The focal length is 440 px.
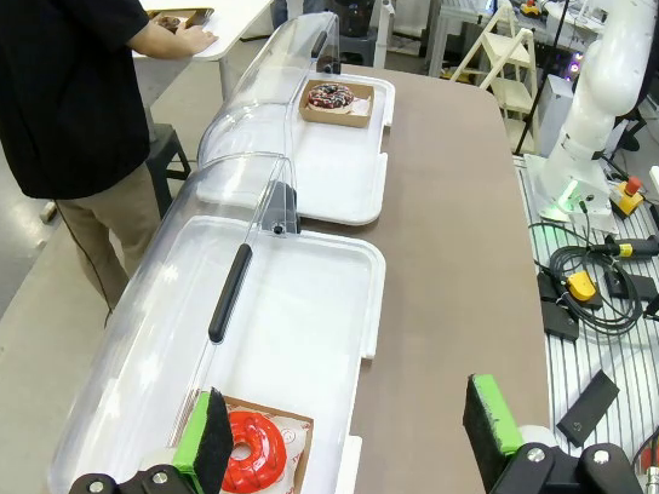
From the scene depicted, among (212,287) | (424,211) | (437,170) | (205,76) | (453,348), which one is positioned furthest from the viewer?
(205,76)

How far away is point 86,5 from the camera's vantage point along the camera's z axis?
1.862 ft

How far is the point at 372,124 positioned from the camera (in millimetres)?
849

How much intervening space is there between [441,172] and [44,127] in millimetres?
738

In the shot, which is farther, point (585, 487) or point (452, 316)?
point (452, 316)

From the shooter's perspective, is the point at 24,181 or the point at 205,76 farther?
the point at 205,76

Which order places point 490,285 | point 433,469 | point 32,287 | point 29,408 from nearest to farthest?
point 433,469, point 490,285, point 29,408, point 32,287

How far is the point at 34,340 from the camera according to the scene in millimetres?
1418

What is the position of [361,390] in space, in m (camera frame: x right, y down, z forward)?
(0.040, 0.172, 0.508)

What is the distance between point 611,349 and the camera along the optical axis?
2.366 feet

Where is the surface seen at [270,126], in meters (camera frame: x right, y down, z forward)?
(-0.077, -0.160, 0.564)

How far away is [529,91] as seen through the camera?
202.9 cm

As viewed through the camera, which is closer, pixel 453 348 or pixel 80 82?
pixel 453 348

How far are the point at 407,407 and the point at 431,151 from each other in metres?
0.503

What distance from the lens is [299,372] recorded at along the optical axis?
0.512 meters

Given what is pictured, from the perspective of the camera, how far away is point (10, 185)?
6.396 ft

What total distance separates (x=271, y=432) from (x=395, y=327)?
0.220 m

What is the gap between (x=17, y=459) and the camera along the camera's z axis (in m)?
1.121

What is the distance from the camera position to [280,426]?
17.75 inches

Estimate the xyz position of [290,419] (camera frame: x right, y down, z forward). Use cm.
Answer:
(-4.2, 18.9, 45.6)

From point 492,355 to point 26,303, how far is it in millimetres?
1769

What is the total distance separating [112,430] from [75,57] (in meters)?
0.638

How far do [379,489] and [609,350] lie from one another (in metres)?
0.573
